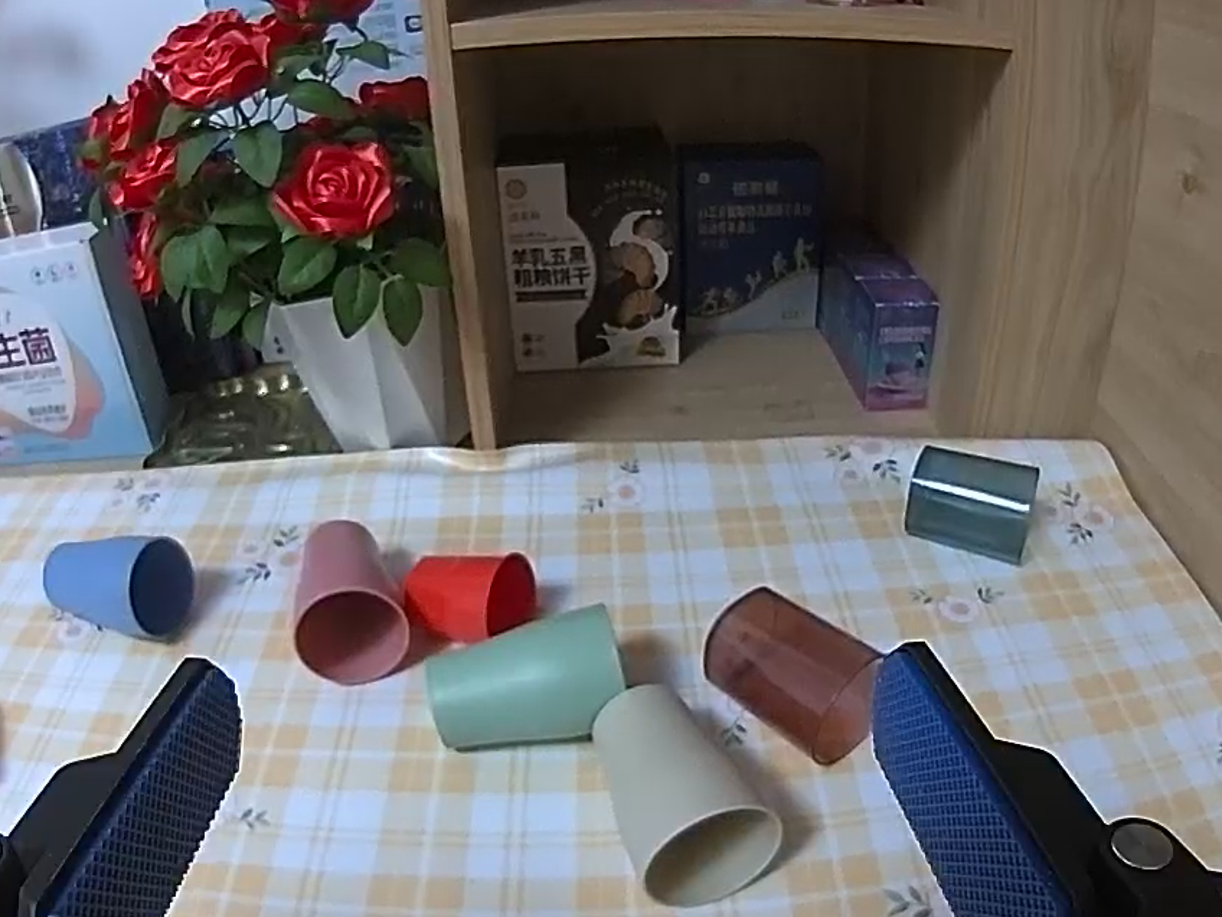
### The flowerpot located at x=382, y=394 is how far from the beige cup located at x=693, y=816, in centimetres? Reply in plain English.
About 46.5 centimeters, straight-line.

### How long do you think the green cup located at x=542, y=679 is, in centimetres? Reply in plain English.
close to 10.6 centimeters

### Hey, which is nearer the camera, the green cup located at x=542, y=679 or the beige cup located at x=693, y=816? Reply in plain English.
Should be the beige cup.

